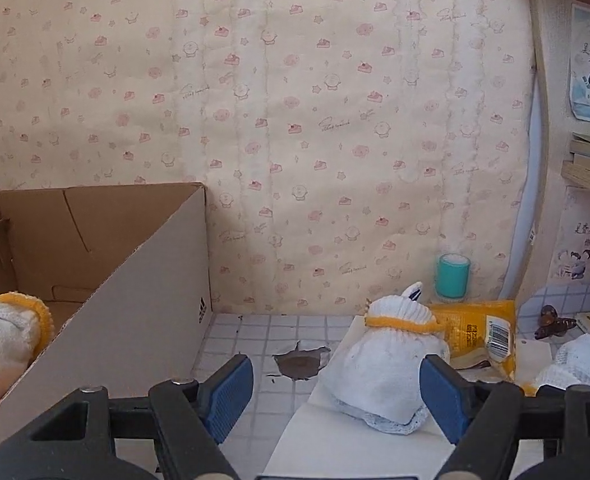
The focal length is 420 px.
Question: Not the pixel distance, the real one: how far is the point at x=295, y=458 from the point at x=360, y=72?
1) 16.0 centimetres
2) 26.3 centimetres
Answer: 2) 26.3 centimetres

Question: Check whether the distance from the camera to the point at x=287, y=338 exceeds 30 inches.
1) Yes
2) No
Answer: 2) No

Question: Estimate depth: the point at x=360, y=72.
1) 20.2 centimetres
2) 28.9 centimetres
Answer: 2) 28.9 centimetres

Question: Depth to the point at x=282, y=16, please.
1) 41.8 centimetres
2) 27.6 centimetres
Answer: 2) 27.6 centimetres

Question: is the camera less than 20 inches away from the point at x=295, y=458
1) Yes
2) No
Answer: 1) Yes

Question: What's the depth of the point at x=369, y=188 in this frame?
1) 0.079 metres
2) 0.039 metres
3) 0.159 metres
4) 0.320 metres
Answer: 4) 0.320 metres

